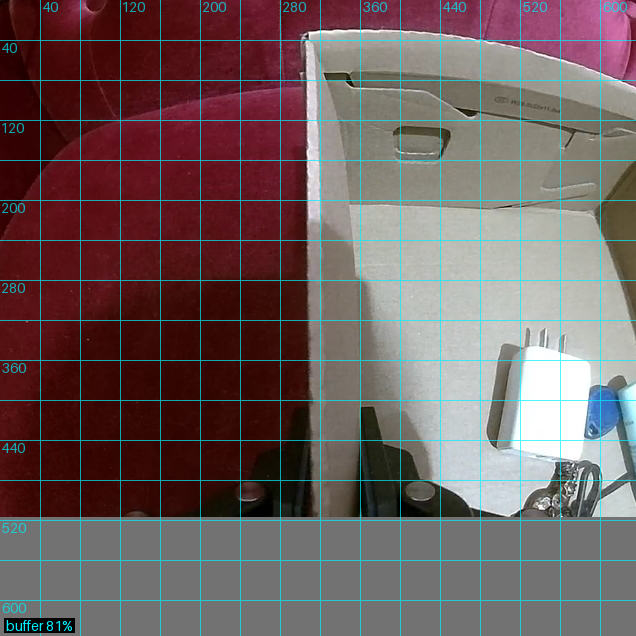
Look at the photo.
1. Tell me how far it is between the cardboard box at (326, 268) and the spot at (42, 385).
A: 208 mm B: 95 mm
A
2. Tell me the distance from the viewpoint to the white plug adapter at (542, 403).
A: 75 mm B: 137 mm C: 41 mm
B
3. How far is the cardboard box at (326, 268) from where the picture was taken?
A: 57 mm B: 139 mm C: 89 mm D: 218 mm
C
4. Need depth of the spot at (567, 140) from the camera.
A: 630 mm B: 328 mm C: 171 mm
C
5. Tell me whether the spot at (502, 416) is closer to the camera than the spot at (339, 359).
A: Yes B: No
B
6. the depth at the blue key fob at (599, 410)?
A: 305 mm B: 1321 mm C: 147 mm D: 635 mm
C
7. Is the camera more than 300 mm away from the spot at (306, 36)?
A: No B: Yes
A
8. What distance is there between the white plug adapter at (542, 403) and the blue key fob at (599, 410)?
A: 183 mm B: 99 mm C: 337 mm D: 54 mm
D
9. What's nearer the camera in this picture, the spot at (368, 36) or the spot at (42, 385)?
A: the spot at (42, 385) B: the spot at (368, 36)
B
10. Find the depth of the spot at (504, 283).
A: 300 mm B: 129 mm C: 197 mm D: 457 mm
C
